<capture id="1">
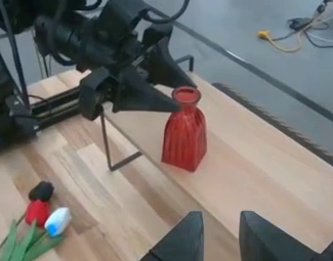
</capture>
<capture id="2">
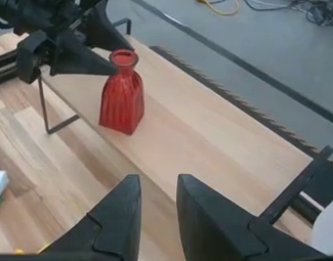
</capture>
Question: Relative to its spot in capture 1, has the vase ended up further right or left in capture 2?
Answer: left

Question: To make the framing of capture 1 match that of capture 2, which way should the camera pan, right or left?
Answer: right

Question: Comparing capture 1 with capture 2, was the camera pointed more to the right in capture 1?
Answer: no

